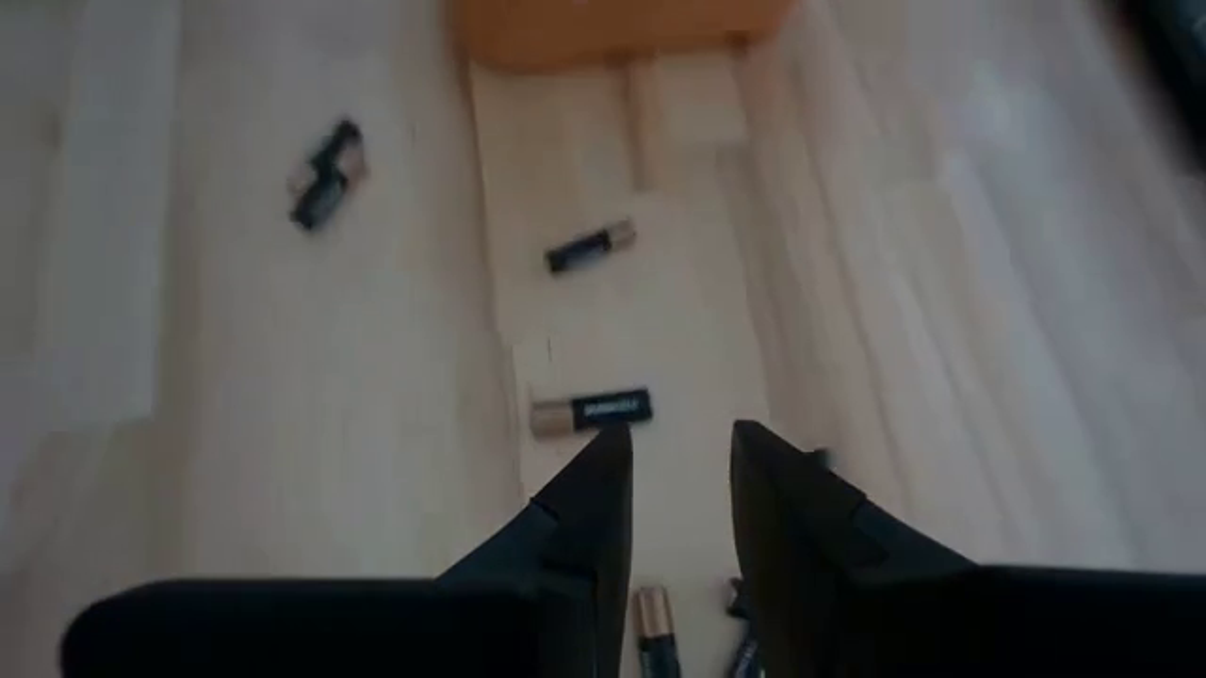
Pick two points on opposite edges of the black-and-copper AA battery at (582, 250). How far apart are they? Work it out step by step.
Actual span ≈ 4.2 cm
Edge pixels: (549, 265), (634, 229)
Span in pixels = √((634 - 549)² + (265 - 229)²) = 92 px
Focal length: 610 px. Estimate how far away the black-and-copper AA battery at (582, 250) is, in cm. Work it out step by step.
Distance from the camera = focal length · actual span / span in pixels = 610 · 4.2 / 92 = 27.8 cm
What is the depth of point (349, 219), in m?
0.273
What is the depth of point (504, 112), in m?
0.300
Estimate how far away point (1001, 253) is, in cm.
30.2
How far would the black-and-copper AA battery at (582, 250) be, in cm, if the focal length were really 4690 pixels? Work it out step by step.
Distance from the camera = focal length · actual span / span in pixels = 4690 · 4.2 / 92 = 214.1 cm
